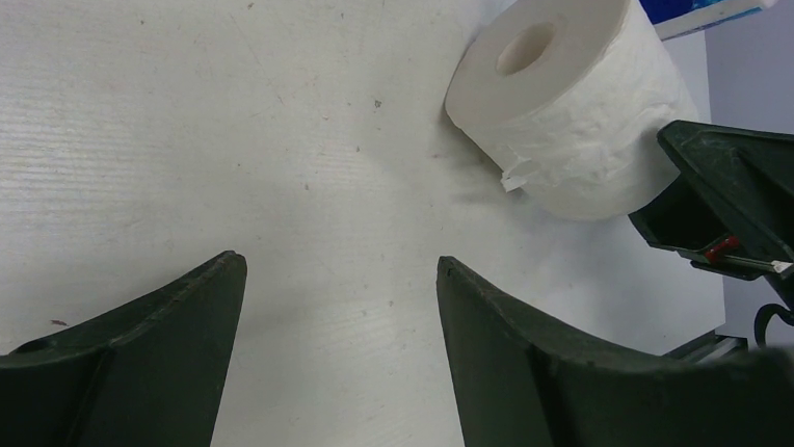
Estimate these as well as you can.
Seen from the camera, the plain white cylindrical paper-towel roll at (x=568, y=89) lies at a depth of 21.2 cm.
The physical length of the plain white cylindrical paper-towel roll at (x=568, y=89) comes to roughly 14.2 cm.
